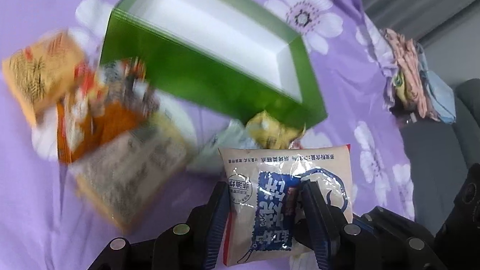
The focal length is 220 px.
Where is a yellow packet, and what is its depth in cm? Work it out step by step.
Position in the image: (270, 129)
Opposite edges: (246, 123), (295, 144)
Size in the image = √((295 - 246)² + (144 - 123)²) = 53 px
Actual size ≈ 6.0 cm
Distance from the camera = focal length · actual size / size in the image = 220 · 6.0 / 53 = 24.9 cm
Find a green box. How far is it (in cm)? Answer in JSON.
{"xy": [212, 75], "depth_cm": 20.1}
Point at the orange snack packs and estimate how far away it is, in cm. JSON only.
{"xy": [90, 115], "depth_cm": 11.4}
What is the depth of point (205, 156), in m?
0.201
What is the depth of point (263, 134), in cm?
22.2
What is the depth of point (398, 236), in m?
0.133
